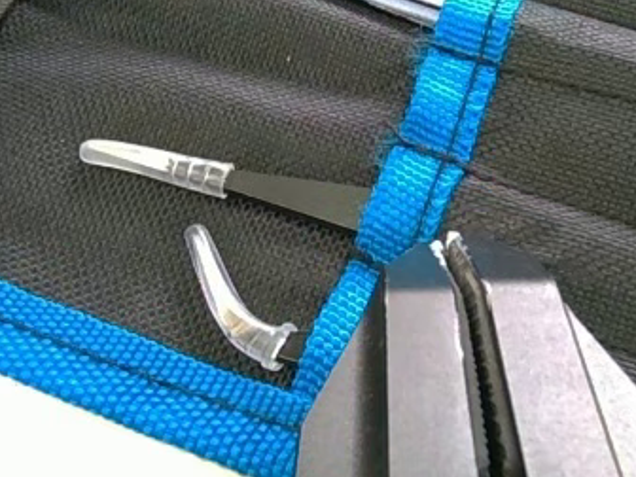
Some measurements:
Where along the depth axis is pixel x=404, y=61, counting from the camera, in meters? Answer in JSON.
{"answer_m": 0.127}
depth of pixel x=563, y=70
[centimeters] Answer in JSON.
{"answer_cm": 12.1}
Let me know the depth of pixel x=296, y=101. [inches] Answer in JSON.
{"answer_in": 5.0}
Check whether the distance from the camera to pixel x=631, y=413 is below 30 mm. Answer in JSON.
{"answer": false}
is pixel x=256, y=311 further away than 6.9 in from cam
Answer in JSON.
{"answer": false}
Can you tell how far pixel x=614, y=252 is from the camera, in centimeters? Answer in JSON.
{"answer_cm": 11.1}
